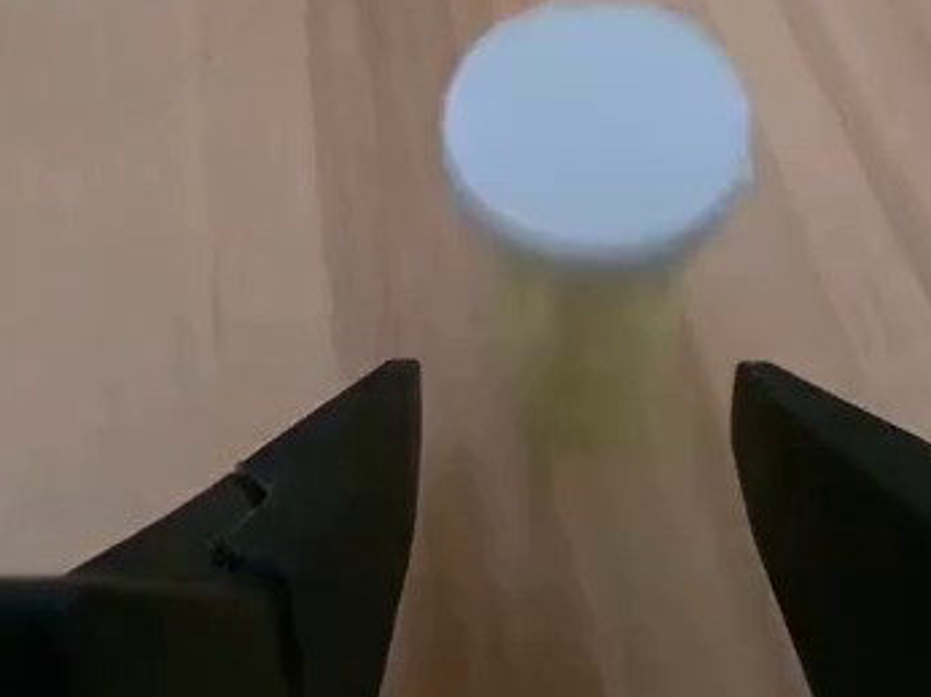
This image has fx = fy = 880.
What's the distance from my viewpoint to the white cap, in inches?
3.0
